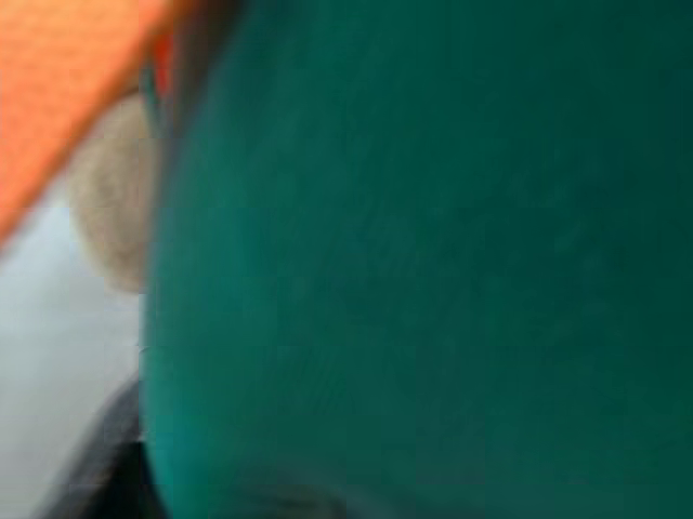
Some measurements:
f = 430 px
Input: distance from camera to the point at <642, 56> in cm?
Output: About 3 centimetres.
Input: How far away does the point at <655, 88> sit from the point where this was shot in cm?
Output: About 3 centimetres.
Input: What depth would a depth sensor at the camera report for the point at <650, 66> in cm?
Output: About 3 centimetres.
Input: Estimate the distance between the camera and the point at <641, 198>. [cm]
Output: About 4 centimetres.
